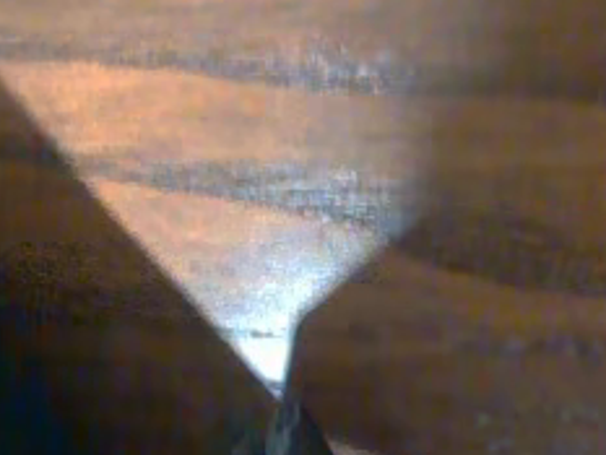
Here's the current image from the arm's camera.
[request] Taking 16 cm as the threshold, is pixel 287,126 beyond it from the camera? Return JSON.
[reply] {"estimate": false}
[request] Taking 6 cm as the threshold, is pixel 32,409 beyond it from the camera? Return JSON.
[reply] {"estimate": true}
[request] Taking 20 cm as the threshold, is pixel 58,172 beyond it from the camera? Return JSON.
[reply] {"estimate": false}
